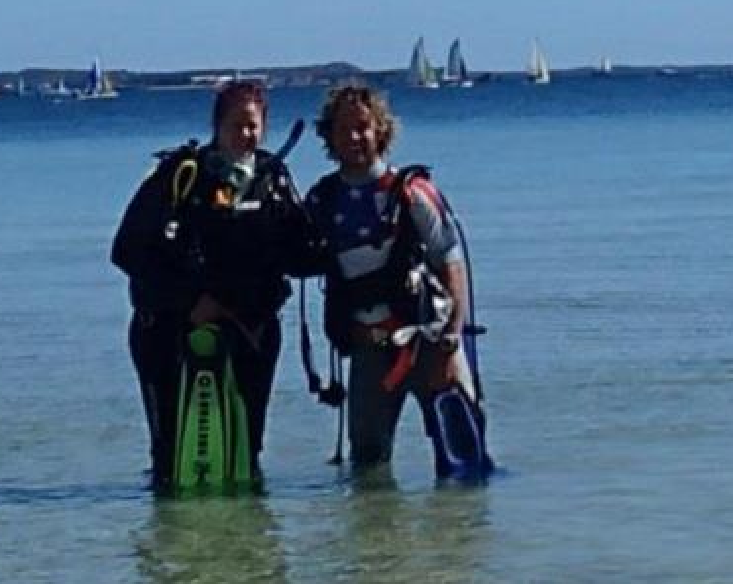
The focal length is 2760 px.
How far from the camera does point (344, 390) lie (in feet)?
32.5

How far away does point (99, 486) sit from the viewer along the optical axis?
10.1 meters

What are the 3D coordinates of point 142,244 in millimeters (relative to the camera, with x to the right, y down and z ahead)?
(-752, -158, 9266)

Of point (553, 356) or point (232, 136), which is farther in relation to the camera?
point (553, 356)

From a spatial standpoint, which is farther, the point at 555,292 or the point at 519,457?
the point at 555,292

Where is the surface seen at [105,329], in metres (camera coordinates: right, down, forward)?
(-1.50, 0.21, 15.84)

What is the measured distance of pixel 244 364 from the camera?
31.5 feet

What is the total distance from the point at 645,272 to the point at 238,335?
9775mm

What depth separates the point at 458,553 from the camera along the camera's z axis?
27.9 ft

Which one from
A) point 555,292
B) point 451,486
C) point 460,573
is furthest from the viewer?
point 555,292

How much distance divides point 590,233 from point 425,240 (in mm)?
14918

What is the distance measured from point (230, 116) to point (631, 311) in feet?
23.2

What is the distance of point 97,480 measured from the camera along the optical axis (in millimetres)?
10272

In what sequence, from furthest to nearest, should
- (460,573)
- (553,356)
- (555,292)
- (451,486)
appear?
(555,292)
(553,356)
(451,486)
(460,573)

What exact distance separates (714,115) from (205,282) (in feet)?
228

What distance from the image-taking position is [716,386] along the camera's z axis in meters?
12.4

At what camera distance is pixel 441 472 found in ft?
32.0

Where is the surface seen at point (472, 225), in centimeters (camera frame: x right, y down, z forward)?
(101, -64, 2646)

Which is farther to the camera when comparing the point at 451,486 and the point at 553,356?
the point at 553,356

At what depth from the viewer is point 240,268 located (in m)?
9.32

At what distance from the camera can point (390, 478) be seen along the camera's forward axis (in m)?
9.92

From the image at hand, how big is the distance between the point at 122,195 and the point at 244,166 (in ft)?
86.3

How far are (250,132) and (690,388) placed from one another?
375cm
